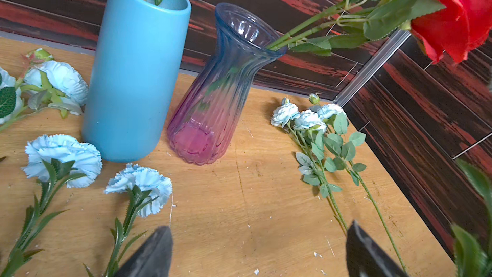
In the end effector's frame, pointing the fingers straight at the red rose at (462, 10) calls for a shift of 14.0 cm to the right and 7.3 cm up.
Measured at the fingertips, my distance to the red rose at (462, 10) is 18.8 cm.
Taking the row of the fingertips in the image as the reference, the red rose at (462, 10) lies above it.
